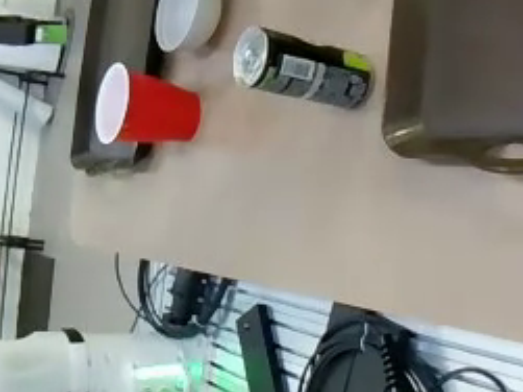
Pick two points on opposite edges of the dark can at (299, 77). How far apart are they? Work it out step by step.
Real size ≈ 4.6 cm
Opposite edges: (295, 96), (309, 44)
Size in the image = √((309 - 295)² + (96 - 44)²) = 54 px
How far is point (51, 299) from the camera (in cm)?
413.0
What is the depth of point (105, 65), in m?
1.21
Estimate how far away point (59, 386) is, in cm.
111.6
